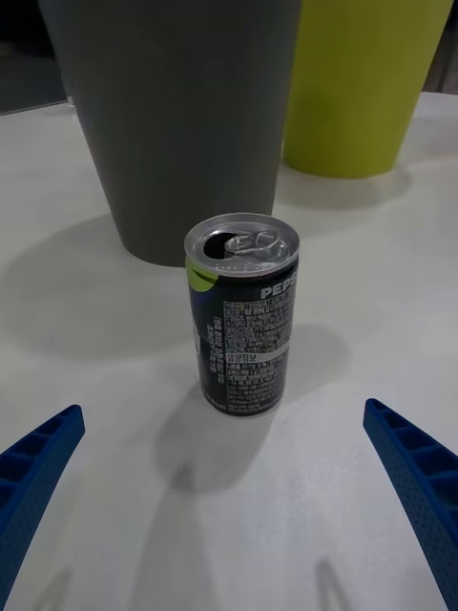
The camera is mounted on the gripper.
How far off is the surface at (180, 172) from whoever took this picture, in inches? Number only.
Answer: 10.9
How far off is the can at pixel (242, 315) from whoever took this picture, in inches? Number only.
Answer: 6.6
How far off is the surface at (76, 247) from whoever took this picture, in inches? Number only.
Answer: 14.7
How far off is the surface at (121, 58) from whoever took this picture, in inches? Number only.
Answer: 8.9
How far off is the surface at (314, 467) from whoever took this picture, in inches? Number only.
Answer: 7.7
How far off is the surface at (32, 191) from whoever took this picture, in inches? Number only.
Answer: 19.0
